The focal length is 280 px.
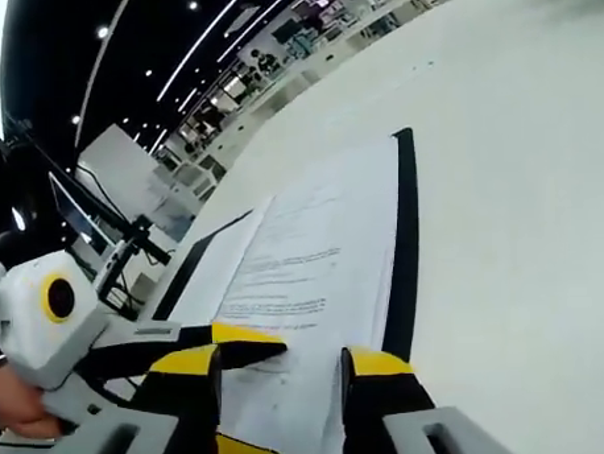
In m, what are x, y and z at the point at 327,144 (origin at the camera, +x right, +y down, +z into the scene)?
(0.040, -0.122, 0.402)

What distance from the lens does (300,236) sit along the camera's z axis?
0.845 ft

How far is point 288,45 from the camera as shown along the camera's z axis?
4.79 m

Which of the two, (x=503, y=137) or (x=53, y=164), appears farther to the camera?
(x=53, y=164)

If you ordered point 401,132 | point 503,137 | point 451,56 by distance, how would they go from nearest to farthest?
point 503,137
point 401,132
point 451,56

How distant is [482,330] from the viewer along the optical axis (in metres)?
0.10

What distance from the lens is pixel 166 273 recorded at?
0.59 m

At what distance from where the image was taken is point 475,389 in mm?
85

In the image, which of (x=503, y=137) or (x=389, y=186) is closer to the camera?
(x=503, y=137)

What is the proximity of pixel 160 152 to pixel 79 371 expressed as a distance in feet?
18.78

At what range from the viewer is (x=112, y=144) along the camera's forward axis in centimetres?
391.3

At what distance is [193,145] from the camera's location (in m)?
4.84

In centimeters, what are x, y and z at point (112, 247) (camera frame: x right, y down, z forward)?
(-41.6, 4.5, 51.3)

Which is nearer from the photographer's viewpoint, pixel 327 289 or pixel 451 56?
pixel 327 289

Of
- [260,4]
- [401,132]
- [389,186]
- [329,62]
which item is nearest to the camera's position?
[389,186]

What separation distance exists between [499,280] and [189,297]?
0.38 m

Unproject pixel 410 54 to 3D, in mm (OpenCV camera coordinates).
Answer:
(217, -329, 434)

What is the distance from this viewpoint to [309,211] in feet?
0.91

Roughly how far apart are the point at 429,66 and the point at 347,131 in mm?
169

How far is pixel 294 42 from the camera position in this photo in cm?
474.3

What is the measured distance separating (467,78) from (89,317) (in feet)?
1.33

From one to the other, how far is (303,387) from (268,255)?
156mm

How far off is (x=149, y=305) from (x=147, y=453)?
591 millimetres
